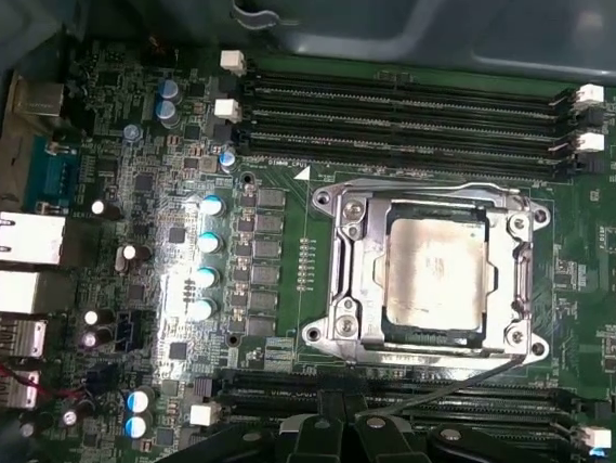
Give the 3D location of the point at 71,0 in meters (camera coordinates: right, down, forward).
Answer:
(-0.077, -0.075, 0.139)

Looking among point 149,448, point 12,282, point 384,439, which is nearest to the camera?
point 384,439

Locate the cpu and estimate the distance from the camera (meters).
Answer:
[436,272], 0.172 meters

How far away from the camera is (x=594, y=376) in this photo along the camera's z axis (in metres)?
0.178

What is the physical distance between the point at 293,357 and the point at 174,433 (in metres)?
0.056

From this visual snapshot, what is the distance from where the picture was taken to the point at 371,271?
0.569 feet

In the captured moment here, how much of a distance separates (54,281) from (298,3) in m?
0.137

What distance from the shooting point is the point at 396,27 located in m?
0.170

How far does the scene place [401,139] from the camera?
18.4cm

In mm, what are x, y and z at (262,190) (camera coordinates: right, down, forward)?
(-18, -17, 174)

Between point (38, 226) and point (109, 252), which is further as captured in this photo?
point (109, 252)

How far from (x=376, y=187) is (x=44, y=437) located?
0.543 ft

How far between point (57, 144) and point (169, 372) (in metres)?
0.104

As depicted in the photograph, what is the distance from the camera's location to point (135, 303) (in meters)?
0.175

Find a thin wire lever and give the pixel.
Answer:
(447, 388)

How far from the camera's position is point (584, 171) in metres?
0.172

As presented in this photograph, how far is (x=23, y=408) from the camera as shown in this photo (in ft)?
0.511

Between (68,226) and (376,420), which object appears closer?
(376,420)

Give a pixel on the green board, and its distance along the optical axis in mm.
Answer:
(154, 235), 178 mm

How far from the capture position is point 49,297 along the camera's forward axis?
155mm
